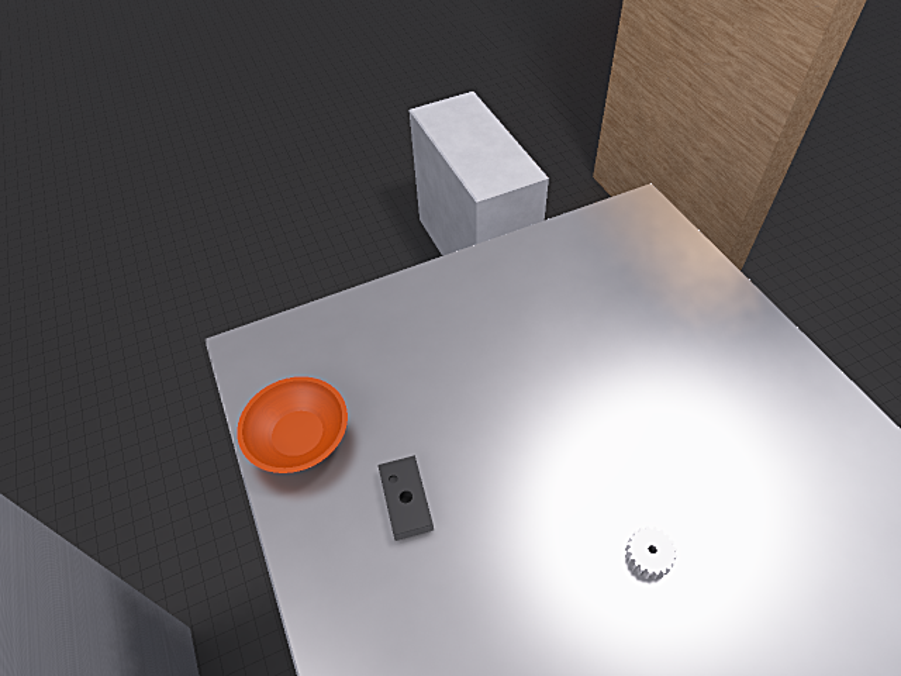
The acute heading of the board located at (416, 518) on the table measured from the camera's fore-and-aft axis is 13°.
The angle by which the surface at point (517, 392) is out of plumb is 90°.
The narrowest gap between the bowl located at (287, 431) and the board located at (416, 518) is 4 centimetres.
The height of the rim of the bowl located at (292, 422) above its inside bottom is 2 centimetres.
